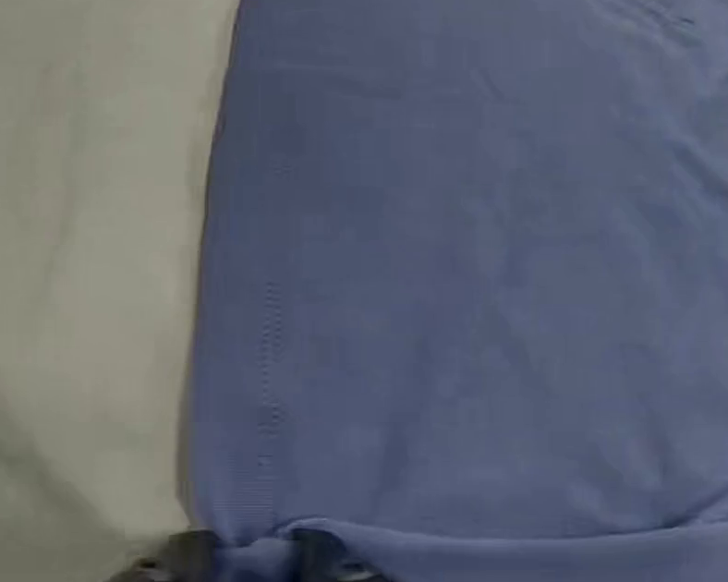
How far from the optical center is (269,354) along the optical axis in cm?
15.4

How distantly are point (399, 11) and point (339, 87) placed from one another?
5.7cm

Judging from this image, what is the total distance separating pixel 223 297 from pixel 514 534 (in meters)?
0.126

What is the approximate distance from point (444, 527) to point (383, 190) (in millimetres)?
114

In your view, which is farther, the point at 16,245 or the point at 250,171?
the point at 250,171

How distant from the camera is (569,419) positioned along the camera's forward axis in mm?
184

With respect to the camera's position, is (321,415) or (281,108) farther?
(281,108)

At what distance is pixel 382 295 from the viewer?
0.563ft

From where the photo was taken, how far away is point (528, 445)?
17.5cm

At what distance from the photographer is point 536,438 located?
0.581 feet

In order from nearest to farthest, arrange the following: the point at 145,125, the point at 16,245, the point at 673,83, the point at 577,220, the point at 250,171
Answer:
the point at 16,245
the point at 145,125
the point at 250,171
the point at 577,220
the point at 673,83

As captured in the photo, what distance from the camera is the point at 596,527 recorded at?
0.580ft

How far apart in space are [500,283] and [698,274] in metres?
0.121

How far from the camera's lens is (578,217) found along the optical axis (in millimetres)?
210

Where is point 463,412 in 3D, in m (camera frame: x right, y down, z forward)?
(0.033, 0.039, 0.169)

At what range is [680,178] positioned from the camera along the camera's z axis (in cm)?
23.7

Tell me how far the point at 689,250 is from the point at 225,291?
0.215 m

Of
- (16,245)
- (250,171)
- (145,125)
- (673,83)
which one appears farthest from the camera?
(673,83)

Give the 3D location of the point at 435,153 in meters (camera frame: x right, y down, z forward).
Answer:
(0.028, -0.051, 0.194)

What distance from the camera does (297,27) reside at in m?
0.194

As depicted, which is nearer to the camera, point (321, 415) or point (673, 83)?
point (321, 415)

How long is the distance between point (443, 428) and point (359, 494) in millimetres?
35

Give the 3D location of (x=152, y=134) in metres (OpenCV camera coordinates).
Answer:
(-0.062, -0.049, 0.146)
